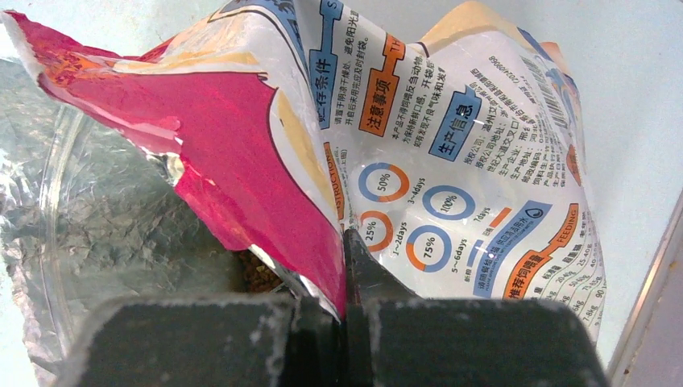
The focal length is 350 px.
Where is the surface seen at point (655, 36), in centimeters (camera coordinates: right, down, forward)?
(32.2, -16.3, 35.7)

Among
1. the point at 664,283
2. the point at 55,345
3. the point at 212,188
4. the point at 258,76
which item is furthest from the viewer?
the point at 664,283

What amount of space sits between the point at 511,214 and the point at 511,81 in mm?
70

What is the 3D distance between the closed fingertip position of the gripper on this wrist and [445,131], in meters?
0.073

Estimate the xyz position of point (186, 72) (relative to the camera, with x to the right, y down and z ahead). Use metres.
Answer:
(-0.041, -0.032, 0.090)

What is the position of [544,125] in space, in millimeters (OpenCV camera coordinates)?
(99, -34, 171)

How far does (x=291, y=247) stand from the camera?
3.28 inches

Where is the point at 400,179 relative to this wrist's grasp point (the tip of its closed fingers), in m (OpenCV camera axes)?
(0.031, -0.026, 0.039)

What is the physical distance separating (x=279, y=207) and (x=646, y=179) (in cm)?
43.1

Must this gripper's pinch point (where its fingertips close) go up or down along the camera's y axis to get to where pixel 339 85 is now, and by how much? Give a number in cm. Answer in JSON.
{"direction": "up", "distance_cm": 6.6}

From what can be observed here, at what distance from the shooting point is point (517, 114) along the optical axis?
0.166 m

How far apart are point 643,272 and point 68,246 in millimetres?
556

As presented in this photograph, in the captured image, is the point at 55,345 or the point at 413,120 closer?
the point at 413,120

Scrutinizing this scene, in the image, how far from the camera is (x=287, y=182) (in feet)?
0.296

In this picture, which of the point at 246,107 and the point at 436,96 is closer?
the point at 246,107

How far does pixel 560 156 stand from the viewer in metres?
0.176

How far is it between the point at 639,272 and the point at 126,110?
0.470 m

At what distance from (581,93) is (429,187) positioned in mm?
267

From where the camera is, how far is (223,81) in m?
0.091

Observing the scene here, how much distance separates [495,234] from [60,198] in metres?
0.333

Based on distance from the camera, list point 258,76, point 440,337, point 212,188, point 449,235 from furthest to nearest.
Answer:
point 449,235 → point 258,76 → point 212,188 → point 440,337

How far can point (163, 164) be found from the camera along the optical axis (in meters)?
0.076

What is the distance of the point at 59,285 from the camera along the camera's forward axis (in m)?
0.288

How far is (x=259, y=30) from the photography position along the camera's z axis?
10.7 cm

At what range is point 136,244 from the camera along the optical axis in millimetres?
296

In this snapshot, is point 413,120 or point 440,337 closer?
point 440,337

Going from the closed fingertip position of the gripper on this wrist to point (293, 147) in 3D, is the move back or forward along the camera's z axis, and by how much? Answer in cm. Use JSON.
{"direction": "back", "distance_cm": 5.4}
